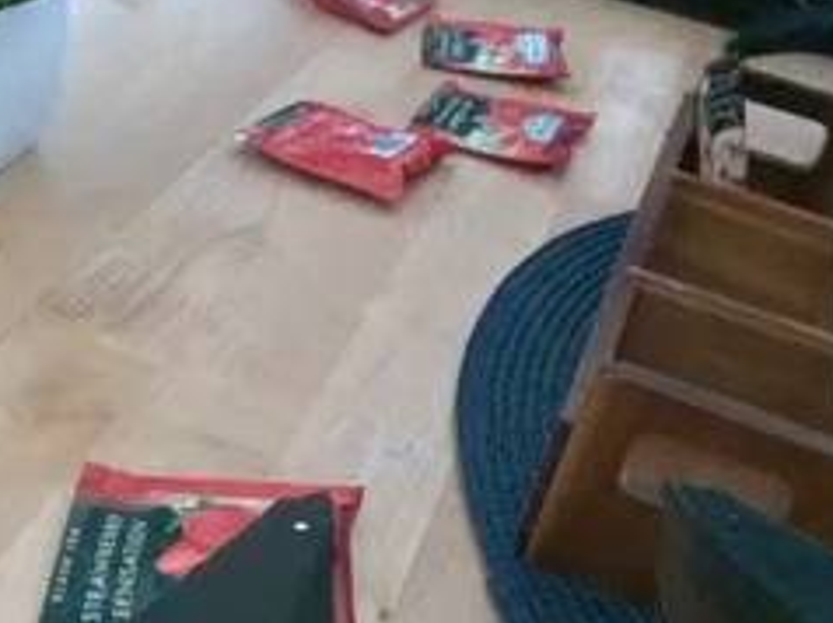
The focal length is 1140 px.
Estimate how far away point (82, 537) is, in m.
0.29
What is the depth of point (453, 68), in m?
0.57
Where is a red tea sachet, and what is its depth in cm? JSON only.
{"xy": [519, 131], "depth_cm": 51.9}
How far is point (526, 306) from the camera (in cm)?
40.8
